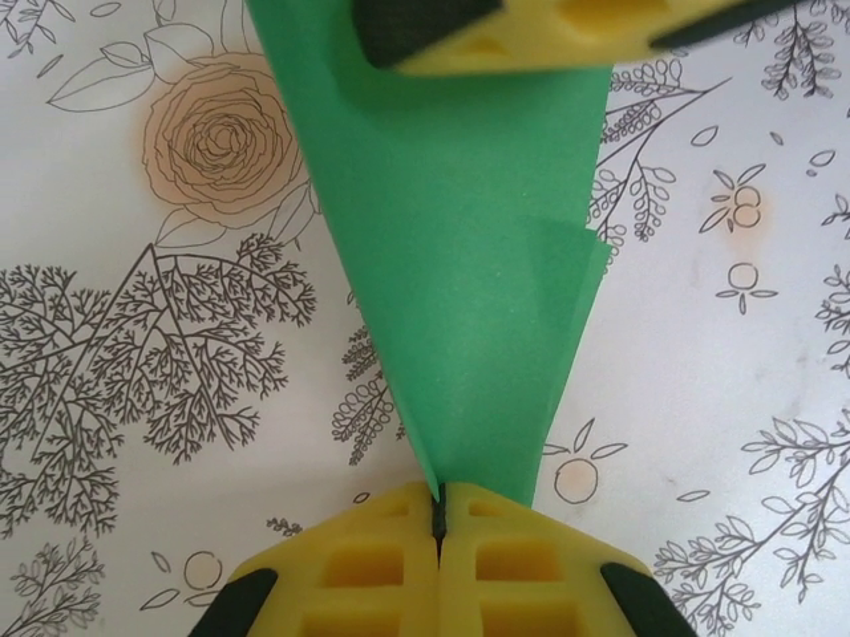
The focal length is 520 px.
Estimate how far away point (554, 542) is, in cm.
6.9
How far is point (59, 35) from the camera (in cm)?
12.4
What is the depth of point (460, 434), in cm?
9.6
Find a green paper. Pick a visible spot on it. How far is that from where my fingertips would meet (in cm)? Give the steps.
Where the fingertips would meet: pixel (439, 508), depth ≈ 9.4 cm
Green paper: pixel (453, 182), depth ≈ 10.0 cm
Ahead = object depth - fingertip depth = 10.0 - 9.4 = 0.6 cm
Right of the fingertips ≈ 0.3 cm
Down from the fingertips ≈ -6.1 cm
Distance = √(ahead² + right² + down²) = √(0.6² + 0.3² + (-6.1)²) = 6.1 cm
